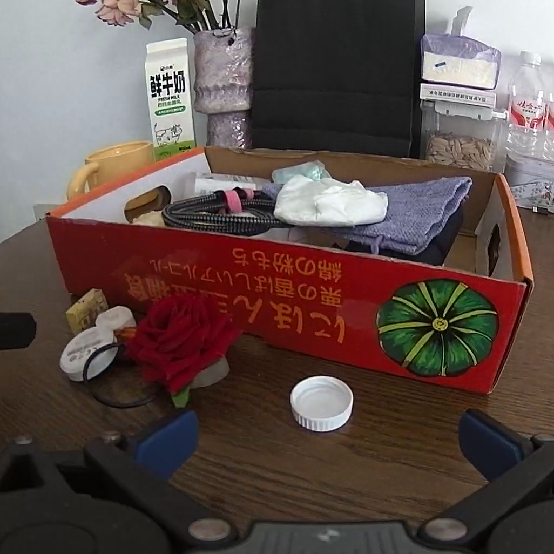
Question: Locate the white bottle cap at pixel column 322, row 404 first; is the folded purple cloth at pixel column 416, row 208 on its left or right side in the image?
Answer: right

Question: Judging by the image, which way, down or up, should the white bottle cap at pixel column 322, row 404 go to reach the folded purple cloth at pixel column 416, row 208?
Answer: up

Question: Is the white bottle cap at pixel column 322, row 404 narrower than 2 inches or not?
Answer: yep

